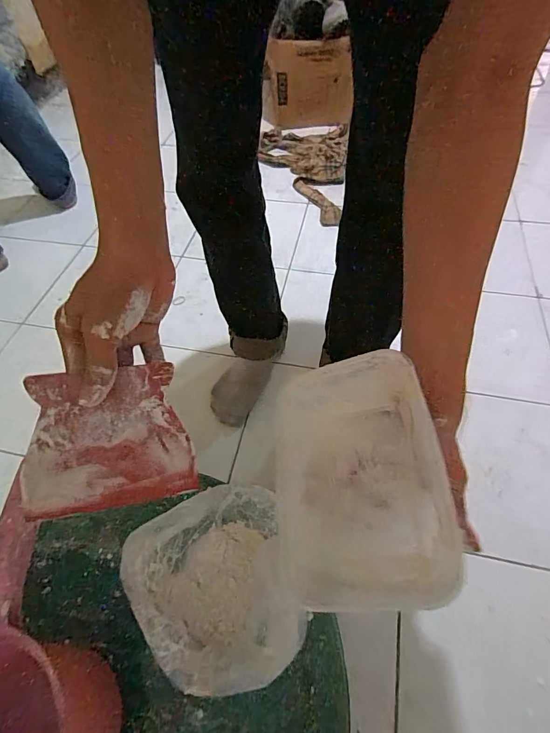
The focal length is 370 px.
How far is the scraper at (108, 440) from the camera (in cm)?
28.9
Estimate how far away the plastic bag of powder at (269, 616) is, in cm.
30.4
